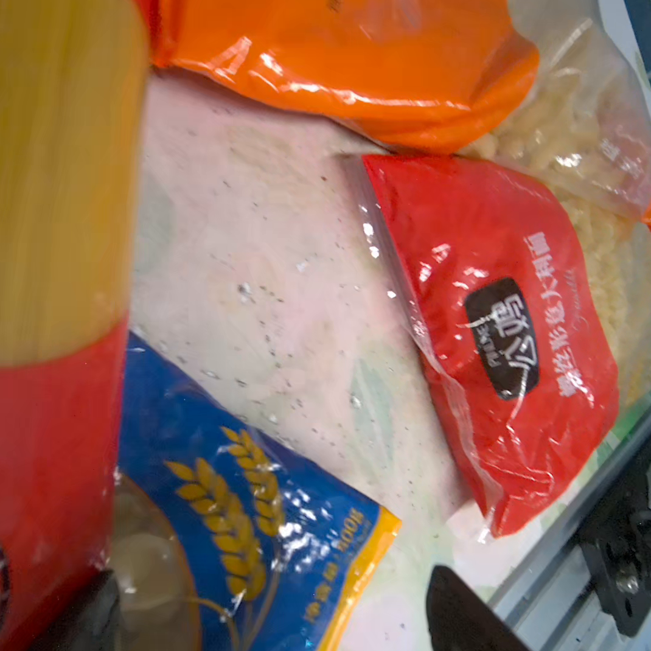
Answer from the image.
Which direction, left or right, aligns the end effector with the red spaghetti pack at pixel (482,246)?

Right.

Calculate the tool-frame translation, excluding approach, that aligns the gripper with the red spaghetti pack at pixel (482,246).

3.9 inches to the right, then 1.7 inches up.

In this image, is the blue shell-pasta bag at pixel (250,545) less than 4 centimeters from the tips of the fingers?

Yep.

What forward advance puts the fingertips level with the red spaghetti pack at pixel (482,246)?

Approximately 4.9 inches.

